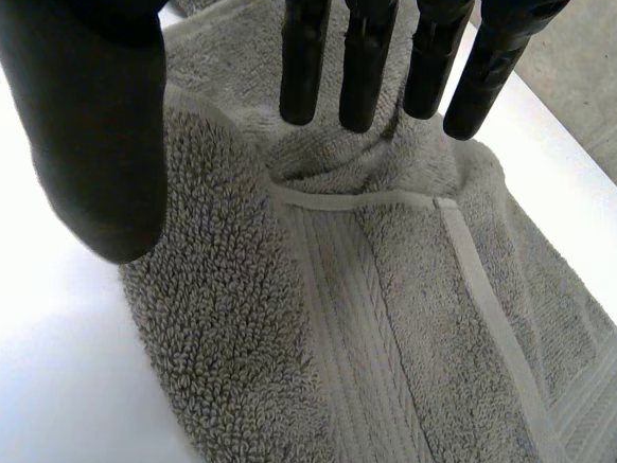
Input: Looking at this photo, what's the depth of the point at [564, 33]?
Output: 0.578 m
Input: How far into the scene is the point at [601, 16], counting from the camera?
Output: 0.543 m
Input: Length of the straight line joining the point at [594, 88] and the point at [540, 71]?
Output: 0.080 m
Input: How far is the point at [610, 279] from where the picture was taken?
Output: 0.351 m
Input: How far is the point at [550, 177] from where the picture was taken?
Output: 0.428 m
Input: What's the z-distance of the point at [609, 12] from the camera?
Output: 0.537 m
Input: Can you estimate how far the point at [550, 177] is from the point at [609, 12]?
Output: 0.288 m
Input: Need depth of the point at [540, 71] from the camera.
Output: 0.606 m
